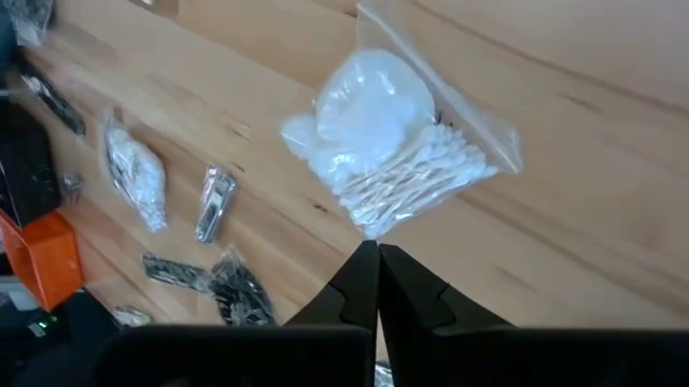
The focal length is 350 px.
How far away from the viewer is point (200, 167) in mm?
293

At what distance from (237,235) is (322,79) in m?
0.162

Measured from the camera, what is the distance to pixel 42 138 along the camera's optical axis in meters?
0.441

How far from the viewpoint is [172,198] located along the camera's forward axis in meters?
0.335

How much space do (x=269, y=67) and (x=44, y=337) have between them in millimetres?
866

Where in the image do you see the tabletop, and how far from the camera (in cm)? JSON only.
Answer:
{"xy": [603, 194], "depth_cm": 14.5}

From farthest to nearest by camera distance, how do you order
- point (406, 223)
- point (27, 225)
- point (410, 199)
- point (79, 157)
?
point (27, 225) → point (79, 157) → point (406, 223) → point (410, 199)

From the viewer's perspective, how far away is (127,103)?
0.319 m

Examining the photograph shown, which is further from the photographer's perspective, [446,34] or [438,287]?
[446,34]

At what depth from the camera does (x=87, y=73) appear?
340mm

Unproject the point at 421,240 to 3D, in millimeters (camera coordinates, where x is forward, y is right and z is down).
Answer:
(201, 44, 26)

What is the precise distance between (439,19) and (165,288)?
16.36 inches

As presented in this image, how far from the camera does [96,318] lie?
77.2 centimetres

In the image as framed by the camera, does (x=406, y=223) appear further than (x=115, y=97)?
No

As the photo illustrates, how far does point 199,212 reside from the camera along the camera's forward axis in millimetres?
315

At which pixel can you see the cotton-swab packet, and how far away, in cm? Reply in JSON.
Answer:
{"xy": [394, 140], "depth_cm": 16.4}

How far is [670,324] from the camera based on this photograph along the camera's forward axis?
14.8cm

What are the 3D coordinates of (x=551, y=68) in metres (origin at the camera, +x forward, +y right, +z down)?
(0.139, 0.083, -0.051)
